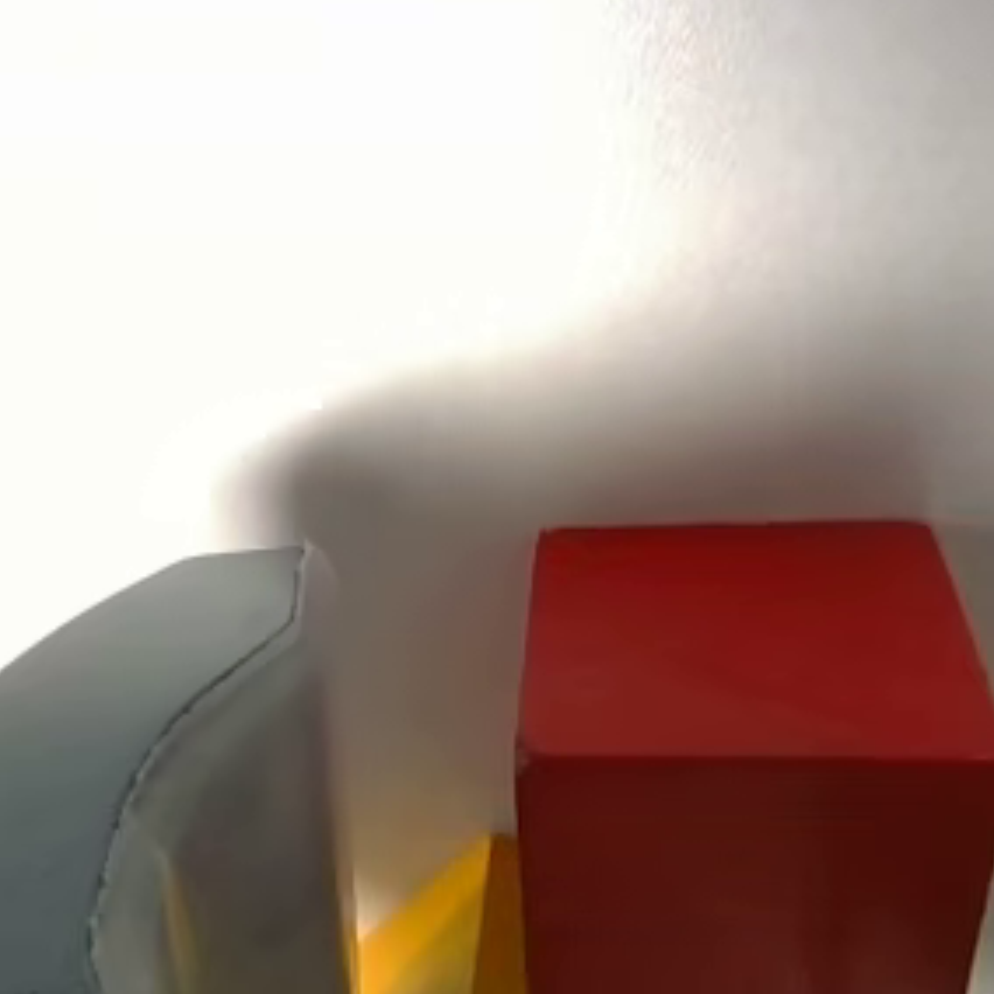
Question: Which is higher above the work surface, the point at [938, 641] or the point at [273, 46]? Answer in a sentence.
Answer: Of the point at [938, 641] and the point at [273, 46], the point at [938, 641] is higher.

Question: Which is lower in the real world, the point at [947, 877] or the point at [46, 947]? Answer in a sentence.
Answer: The one that's lower is the point at [947, 877].

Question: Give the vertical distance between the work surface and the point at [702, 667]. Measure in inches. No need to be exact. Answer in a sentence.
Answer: Relative to the work surface, the height of the point at [702, 667] is 1 inch.

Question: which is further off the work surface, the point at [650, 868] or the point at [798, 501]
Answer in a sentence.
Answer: The one that's higher is the point at [650, 868].

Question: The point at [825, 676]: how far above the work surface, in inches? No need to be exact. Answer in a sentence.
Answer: Measured up from the work surface, the point at [825, 676] is at 1 inch.

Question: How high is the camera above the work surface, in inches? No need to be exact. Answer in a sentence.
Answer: The camera is 5 inches above the work surface.

